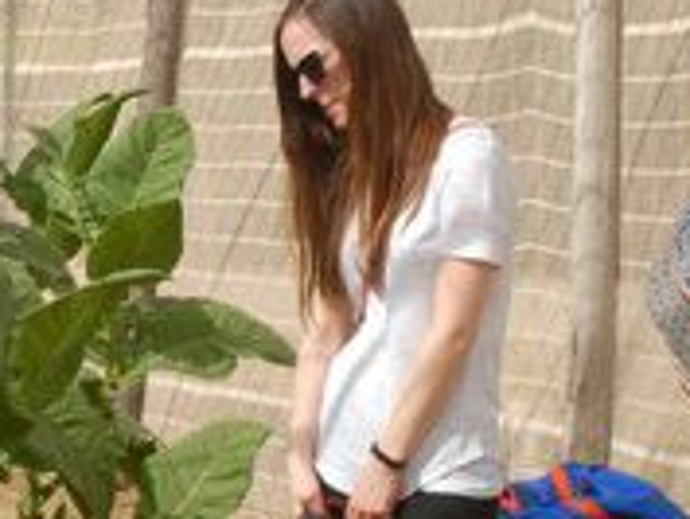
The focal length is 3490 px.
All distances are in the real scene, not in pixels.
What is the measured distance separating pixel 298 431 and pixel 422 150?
49cm

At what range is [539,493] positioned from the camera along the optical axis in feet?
15.8

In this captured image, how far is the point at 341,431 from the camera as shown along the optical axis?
4.84 meters

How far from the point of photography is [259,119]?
31.9 ft

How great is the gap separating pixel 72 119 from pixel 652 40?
1.33 meters

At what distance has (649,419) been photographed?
7.46m

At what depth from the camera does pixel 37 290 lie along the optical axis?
534 centimetres

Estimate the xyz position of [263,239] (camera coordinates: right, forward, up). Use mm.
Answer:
(-227, 9679, 54)

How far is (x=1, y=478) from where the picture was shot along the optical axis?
535 centimetres

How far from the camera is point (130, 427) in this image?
618 centimetres

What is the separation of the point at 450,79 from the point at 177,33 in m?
1.75

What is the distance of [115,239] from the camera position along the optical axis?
19.7 feet

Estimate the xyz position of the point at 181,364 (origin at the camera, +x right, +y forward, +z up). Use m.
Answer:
(-0.28, 6.02, -0.18)

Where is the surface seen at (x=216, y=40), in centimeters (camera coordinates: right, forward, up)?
(-37, 1000, 63)

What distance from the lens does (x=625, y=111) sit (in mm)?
7581
